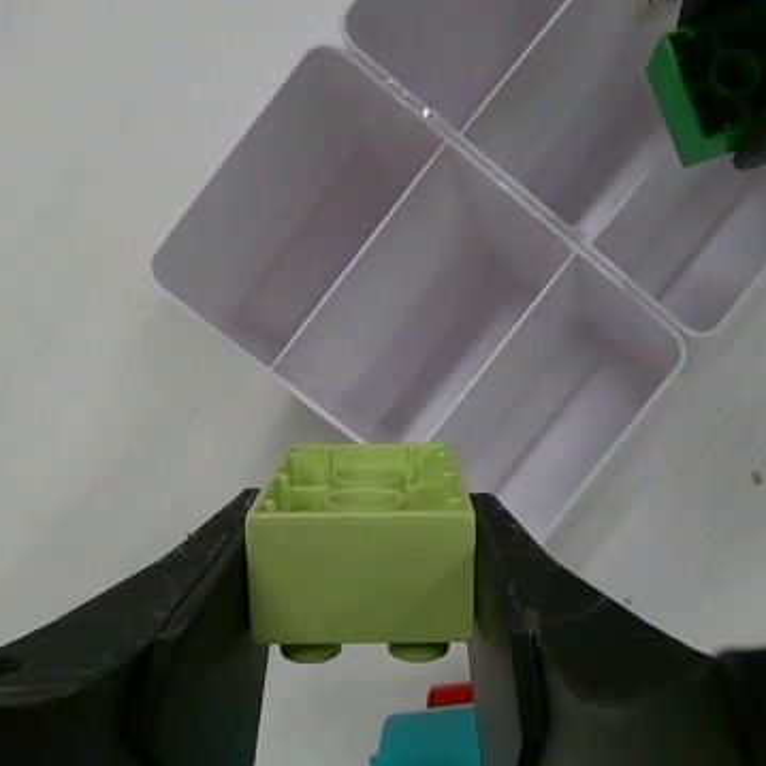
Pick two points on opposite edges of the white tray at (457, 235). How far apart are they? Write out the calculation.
True size ≈ 16.5 cm
Edge pixels: (307, 54), (680, 367)
Size in pixels = √((680 − 307)² + (367 − 54)²) = 487 px
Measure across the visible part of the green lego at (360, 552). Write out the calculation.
True size ≈ 3.1 cm
Edge pixels: (248, 552), (472, 552)
Size in pixels = 472 − 248 = 224 px
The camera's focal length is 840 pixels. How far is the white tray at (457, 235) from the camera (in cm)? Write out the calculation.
Distance from the camera = focal length × true size / size in pixels = 840 × 16.5 / 487 = 28.5 cm
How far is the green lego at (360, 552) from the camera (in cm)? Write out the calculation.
Distance from the camera = focal length × true size / size in pixels = 840 × 3.1 / 224 = 11.6 cm
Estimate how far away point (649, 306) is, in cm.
27.6
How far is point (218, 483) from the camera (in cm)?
39.4
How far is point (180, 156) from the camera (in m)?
0.427
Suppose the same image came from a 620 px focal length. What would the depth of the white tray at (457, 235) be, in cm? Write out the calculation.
Distance from the camera = focal length × true size / size in pixels = 620 × 16.5 / 487 = 21.0 cm
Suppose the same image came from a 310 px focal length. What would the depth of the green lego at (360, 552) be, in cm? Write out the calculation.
Distance from the camera = focal length × true size / size in pixels = 310 × 3.1 / 224 = 4.3 cm
